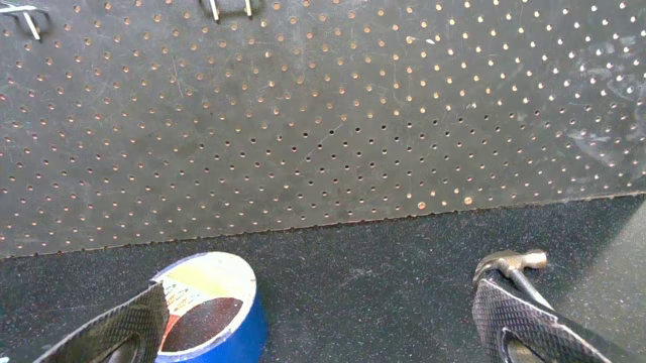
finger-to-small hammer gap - 10.0 inches
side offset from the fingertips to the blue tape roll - 2.1 inches left
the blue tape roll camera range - 8.2 inches
